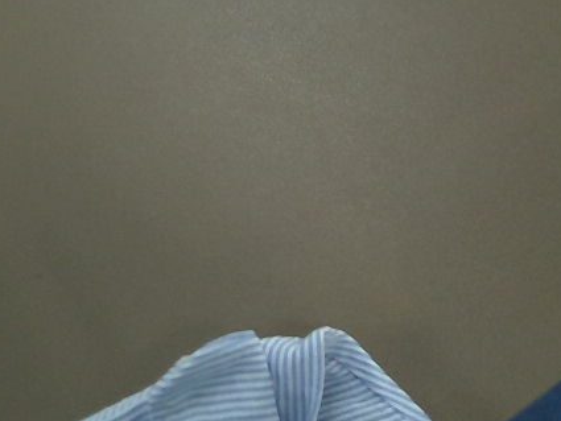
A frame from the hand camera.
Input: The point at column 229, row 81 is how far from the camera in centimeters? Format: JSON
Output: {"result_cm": 24.2}
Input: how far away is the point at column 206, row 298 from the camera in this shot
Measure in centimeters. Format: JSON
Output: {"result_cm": 21.5}
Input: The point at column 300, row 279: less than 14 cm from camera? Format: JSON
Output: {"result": false}
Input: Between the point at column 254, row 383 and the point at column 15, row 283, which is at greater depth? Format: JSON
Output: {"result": "point at column 15, row 283"}
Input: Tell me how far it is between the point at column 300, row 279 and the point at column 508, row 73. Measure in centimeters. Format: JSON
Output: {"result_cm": 11.0}
